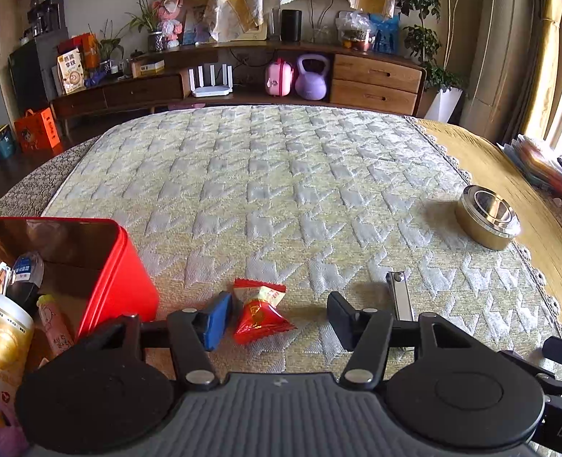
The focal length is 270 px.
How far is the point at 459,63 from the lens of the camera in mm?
1173

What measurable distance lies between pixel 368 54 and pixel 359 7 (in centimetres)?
33.0

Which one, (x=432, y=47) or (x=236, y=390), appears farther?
(x=432, y=47)

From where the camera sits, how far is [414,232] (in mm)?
217

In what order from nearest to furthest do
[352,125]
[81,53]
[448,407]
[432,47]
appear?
1. [448,407]
2. [352,125]
3. [432,47]
4. [81,53]

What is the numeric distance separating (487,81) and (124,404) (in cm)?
186.9

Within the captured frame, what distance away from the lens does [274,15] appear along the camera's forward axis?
4.084ft

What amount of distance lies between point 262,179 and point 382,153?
0.162 meters

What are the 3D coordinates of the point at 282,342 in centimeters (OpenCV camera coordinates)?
(0.1, 6.6, 14.8)

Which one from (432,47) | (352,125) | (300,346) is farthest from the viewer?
(432,47)

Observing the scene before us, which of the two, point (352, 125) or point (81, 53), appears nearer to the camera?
point (352, 125)

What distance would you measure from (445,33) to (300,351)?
1805 mm

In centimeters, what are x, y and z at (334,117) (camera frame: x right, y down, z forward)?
(8.3, -17.1, 38.9)

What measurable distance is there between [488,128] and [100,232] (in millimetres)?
1837

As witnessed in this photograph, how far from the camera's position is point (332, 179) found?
268mm

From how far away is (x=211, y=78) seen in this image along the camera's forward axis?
4.760 feet

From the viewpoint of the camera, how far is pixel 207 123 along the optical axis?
13.65 inches

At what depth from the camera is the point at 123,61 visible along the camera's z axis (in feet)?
4.506

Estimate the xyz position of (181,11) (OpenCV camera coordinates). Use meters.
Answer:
(-0.632, -1.393, 1.227)

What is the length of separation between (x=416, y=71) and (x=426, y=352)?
1.582m

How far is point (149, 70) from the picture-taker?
1.287 metres

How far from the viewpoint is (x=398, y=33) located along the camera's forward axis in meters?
1.250

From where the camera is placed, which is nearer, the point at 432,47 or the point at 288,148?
the point at 288,148
